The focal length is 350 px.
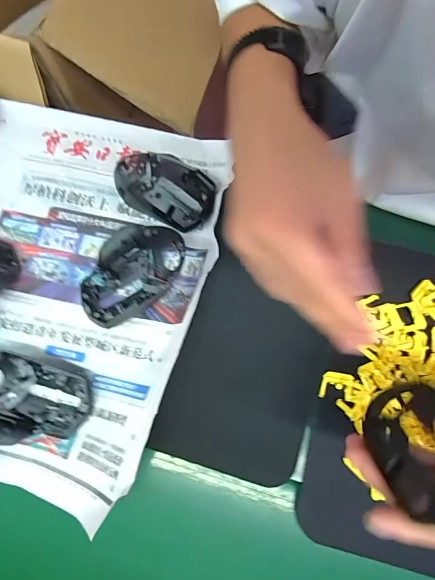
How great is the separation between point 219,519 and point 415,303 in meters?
0.32

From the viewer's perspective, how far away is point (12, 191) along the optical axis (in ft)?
1.25

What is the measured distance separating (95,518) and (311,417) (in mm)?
205

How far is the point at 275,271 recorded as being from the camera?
0.631 ft

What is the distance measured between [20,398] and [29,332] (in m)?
0.06

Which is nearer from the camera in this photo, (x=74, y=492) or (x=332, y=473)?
(x=74, y=492)

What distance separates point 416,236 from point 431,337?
4.30 inches

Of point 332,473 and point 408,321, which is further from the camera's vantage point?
point 332,473

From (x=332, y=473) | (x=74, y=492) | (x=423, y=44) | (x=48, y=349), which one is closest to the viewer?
(x=423, y=44)

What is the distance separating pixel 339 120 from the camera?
25.8 cm

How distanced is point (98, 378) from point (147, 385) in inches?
2.18

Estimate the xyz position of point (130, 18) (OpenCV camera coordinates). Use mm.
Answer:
(-124, -388, 494)

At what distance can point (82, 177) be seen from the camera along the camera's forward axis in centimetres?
38.6

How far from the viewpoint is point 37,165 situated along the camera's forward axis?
15.30 inches

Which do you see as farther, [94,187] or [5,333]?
[94,187]

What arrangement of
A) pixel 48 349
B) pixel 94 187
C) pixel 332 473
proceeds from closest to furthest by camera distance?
pixel 48 349
pixel 94 187
pixel 332 473

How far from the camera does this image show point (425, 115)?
0.26m

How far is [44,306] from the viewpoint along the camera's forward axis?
1.159 ft

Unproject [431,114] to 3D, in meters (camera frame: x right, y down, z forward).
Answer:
(0.156, -0.128, 0.252)

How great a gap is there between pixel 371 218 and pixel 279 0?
224 mm

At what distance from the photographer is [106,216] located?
37.7 cm

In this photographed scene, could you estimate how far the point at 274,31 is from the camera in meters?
0.24

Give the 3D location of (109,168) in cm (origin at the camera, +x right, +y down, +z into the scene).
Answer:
(-12.1, -13.6, 38.8)
